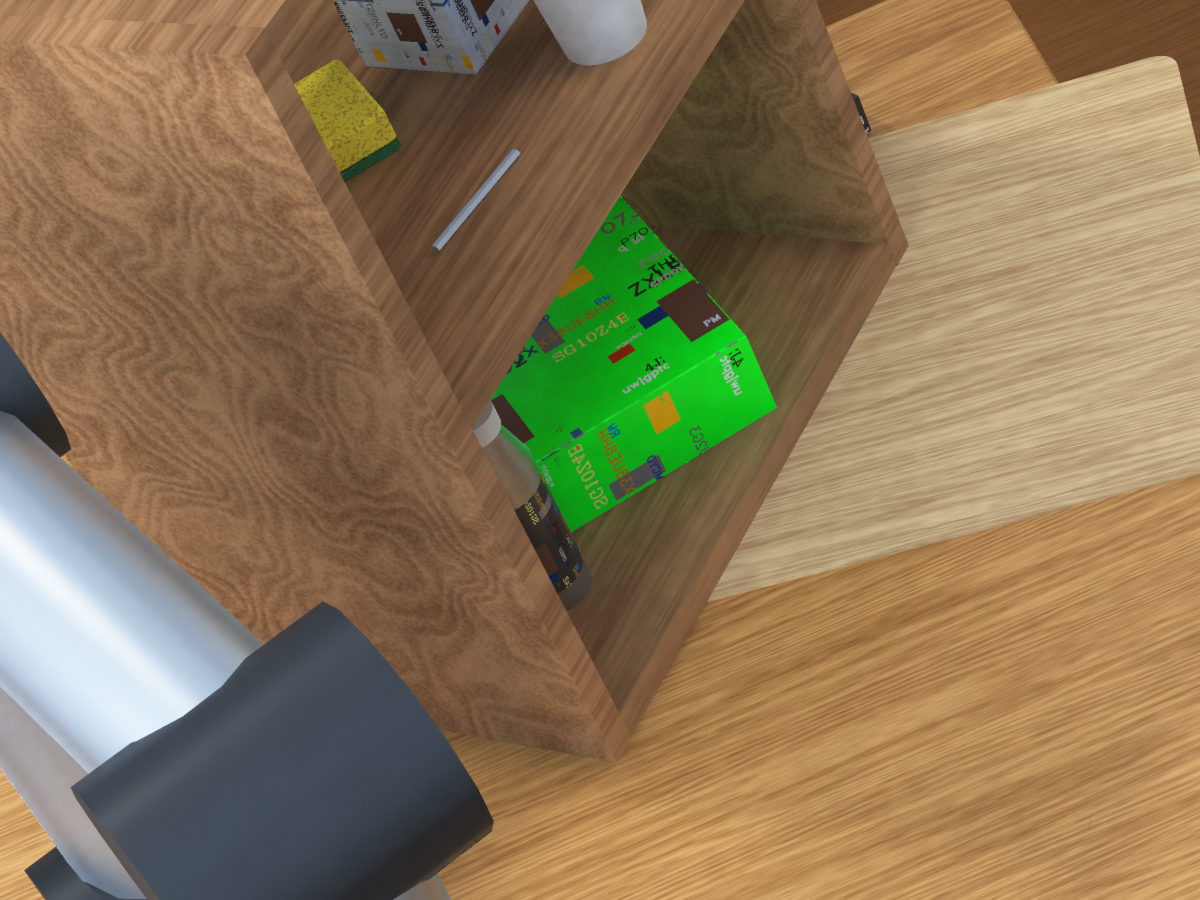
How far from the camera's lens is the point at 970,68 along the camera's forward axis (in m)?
2.121

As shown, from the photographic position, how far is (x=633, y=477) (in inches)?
75.43

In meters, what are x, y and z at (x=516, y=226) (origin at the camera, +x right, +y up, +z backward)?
(-0.042, 0.113, -1.736)

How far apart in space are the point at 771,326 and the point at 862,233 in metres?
0.079

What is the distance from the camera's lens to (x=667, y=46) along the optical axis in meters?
1.801

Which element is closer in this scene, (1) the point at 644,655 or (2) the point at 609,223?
(1) the point at 644,655

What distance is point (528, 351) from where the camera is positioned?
1.950m

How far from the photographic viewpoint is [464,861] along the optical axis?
1.799 meters

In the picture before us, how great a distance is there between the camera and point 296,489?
174.8 cm

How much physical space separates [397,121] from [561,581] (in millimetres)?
263

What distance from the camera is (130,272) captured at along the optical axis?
166.5 cm

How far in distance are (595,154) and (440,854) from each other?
564 millimetres

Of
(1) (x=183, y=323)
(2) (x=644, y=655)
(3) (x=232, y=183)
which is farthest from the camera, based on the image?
(2) (x=644, y=655)

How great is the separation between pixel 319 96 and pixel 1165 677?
1.767 ft

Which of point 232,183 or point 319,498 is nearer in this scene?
point 232,183

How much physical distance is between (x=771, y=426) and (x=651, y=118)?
0.756 feet

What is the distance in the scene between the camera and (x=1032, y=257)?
6.484 ft

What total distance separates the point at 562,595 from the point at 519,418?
10.9 centimetres

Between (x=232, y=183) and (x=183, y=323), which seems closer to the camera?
(x=232, y=183)

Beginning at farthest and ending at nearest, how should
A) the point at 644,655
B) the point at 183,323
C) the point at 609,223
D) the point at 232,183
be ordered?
1. the point at 609,223
2. the point at 644,655
3. the point at 183,323
4. the point at 232,183

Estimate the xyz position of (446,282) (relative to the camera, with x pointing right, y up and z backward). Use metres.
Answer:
(-0.077, 0.084, -1.724)

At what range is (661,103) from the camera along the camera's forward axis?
70.00 inches

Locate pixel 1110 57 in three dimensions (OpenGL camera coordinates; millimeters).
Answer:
(491, 377, -3307)
